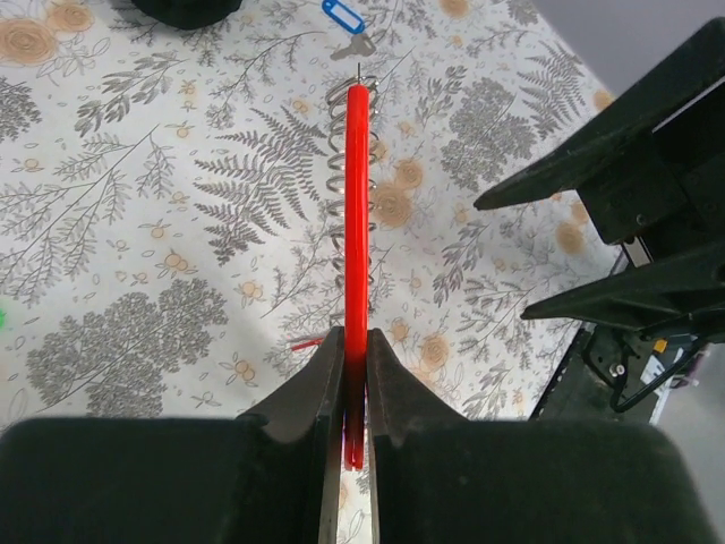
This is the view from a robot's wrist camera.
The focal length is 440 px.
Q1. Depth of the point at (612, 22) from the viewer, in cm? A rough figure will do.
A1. About 57 centimetres

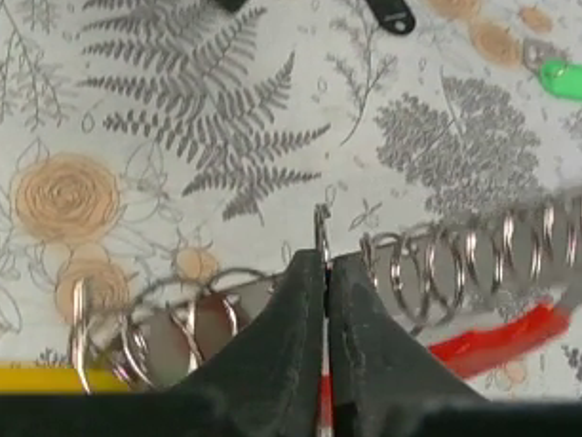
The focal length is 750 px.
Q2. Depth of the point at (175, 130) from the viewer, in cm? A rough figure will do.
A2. About 32 centimetres

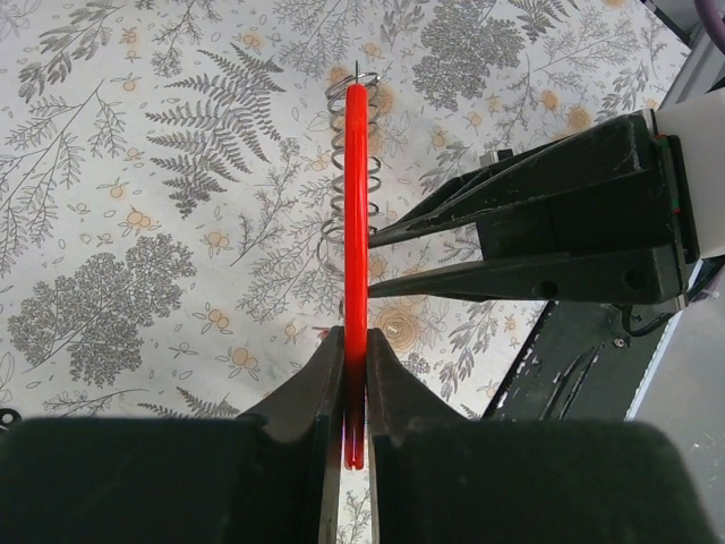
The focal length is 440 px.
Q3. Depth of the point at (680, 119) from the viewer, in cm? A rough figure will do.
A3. About 16 centimetres

